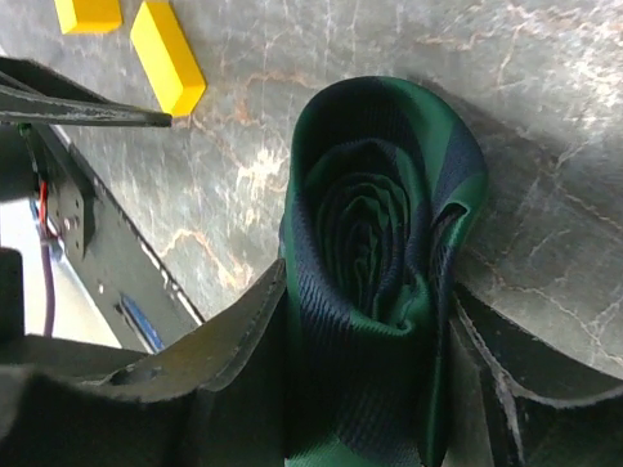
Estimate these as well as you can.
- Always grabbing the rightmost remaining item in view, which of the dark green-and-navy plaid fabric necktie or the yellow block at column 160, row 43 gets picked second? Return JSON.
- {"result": "the yellow block"}
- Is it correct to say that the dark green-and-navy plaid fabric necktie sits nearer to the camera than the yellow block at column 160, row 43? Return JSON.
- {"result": "yes"}
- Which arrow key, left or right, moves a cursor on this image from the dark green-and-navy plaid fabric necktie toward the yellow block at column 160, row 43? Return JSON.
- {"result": "left"}
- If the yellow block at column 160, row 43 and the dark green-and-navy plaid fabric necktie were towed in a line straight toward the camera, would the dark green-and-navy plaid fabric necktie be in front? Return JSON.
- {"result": "yes"}
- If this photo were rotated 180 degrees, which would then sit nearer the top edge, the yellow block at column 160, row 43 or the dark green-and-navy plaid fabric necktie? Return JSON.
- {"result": "the dark green-and-navy plaid fabric necktie"}
